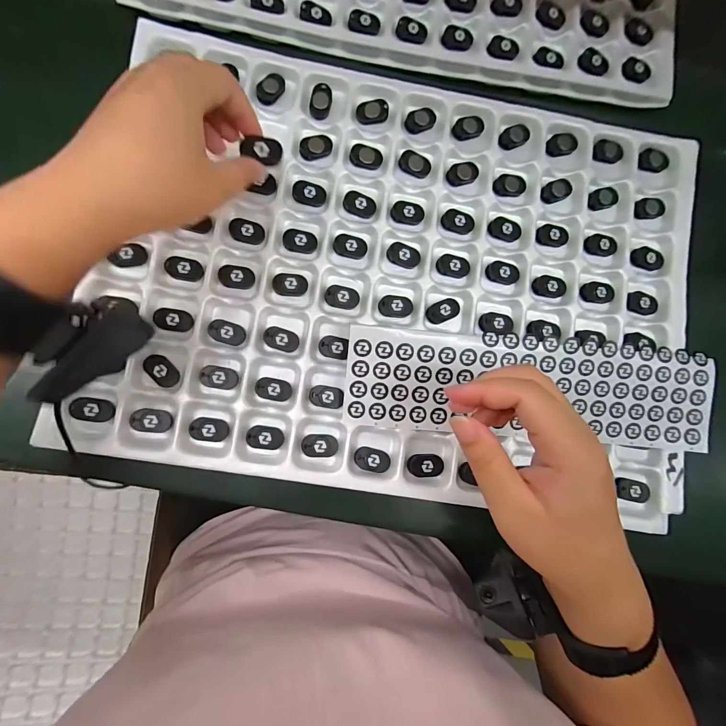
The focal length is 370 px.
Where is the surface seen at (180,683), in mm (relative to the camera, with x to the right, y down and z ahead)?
(-93, 163, 187)

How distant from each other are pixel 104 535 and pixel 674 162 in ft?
3.292

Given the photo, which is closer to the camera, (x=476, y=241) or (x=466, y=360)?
(x=466, y=360)

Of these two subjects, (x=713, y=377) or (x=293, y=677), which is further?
(x=713, y=377)

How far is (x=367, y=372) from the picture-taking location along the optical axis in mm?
291

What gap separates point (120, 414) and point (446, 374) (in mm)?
255

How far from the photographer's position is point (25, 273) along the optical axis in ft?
0.553

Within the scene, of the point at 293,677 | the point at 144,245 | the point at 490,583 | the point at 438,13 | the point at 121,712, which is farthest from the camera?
the point at 438,13

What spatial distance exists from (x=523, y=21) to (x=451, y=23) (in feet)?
0.231

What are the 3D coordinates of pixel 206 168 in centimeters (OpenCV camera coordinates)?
(-9.0, -11.2, 21.3)

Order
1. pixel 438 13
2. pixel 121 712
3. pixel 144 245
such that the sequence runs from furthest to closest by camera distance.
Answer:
pixel 438 13 > pixel 144 245 > pixel 121 712

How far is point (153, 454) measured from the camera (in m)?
0.281

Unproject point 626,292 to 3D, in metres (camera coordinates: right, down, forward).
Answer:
(0.233, -0.062, 0.331)

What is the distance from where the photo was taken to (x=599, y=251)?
0.334 metres

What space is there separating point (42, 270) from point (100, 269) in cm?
15.0

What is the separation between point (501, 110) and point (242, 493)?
409mm

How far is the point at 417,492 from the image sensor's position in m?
0.295

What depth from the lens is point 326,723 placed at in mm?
188

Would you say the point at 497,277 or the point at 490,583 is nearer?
the point at 490,583

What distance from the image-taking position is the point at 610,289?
13.14 inches

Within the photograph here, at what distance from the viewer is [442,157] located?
1.075 ft

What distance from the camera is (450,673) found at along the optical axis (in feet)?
0.745

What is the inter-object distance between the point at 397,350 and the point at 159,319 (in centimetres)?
19.2
